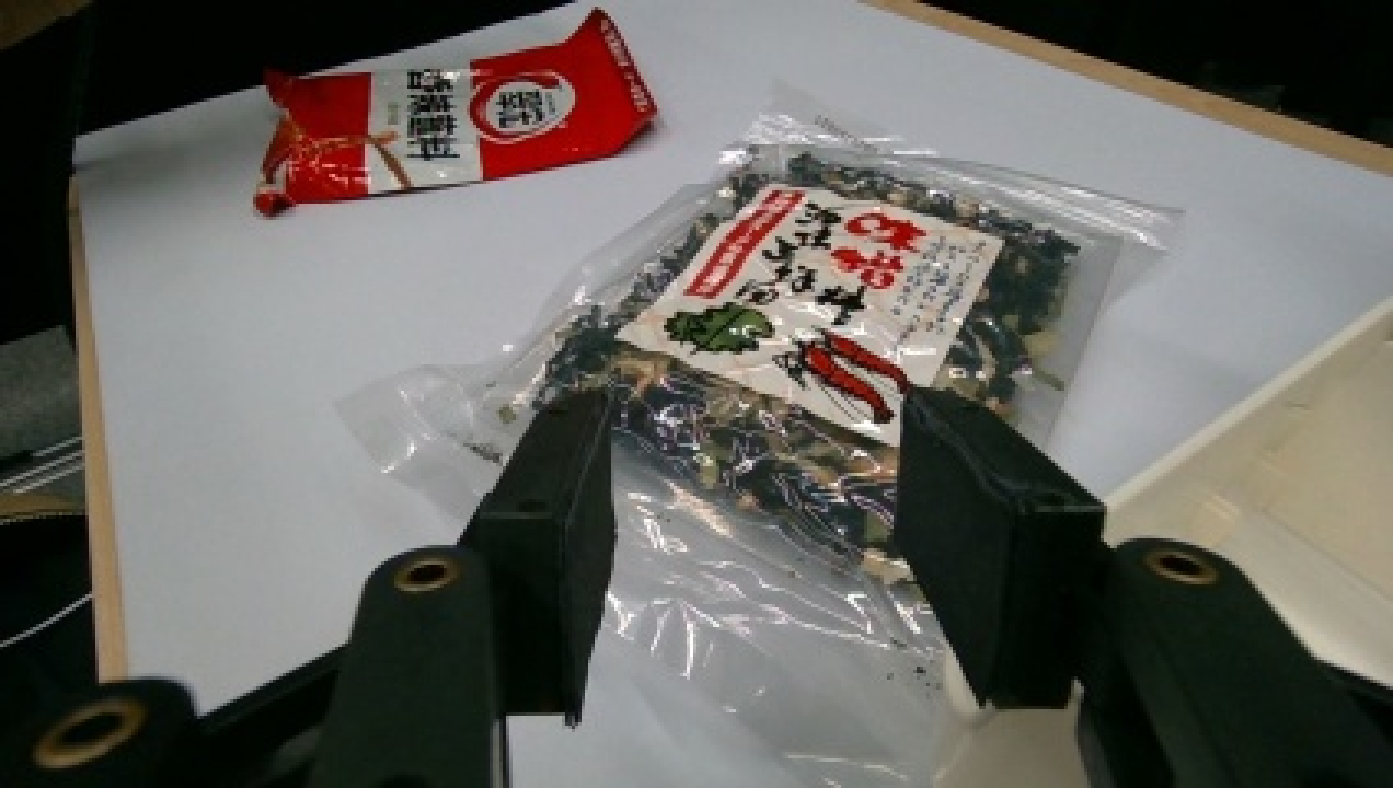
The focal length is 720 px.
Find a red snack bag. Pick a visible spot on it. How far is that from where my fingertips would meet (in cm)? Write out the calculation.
Where the fingertips would meet: at (752, 435), depth ≈ 11.2 cm
Red snack bag: at (540, 106), depth ≈ 42.2 cm
Ahead = object depth − fingertip depth = 42.2 − 11.2 = 31.0 cm
Right of the fingertips ≈ -10.1 cm
Down from the fingertips ≈ -17.7 cm
Distance = √(ahead² + right² + down²) = √(31.0² + (-10.1)² + (-17.7)²) = 37.1 cm
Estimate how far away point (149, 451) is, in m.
0.252
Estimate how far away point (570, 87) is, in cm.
43.4
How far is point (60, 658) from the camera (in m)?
0.297
